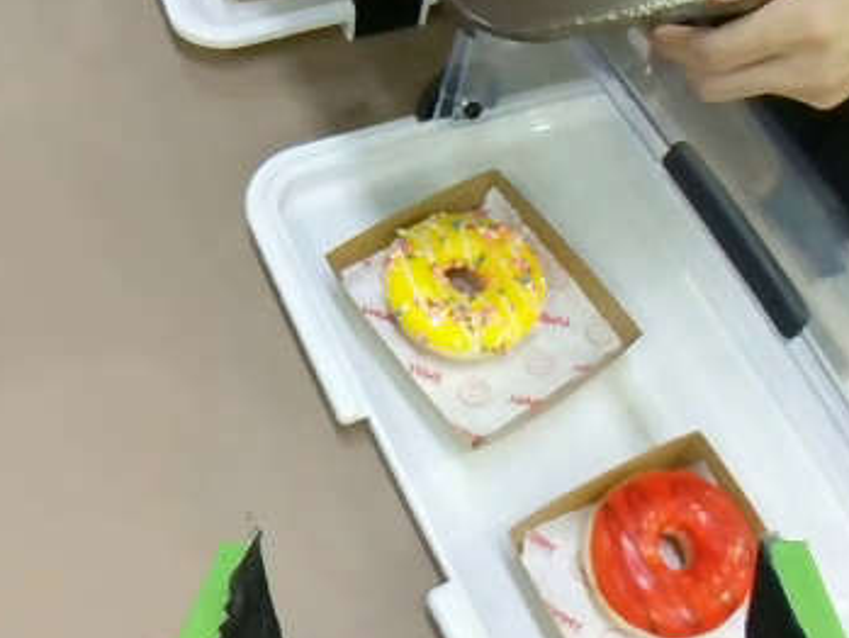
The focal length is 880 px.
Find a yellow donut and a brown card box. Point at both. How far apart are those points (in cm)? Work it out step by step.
Yellow donut: at (460, 273), depth: about 50.8 cm
Brown card box: at (682, 454), depth: about 48.1 cm
Difference across the image: about 16.1 cm
Depth difference = 50.8 - 48.1 = 2.7 cm
Straight-line distance = sqrt(difference across the image^2 + depth difference^2) = sqrt(16.1^2 + 2.7^2) = 16.3 cm
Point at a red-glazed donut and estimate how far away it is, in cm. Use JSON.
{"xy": [655, 522], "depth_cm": 45.0}
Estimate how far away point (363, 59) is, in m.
0.619
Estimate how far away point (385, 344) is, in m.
0.488
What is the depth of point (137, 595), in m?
0.413
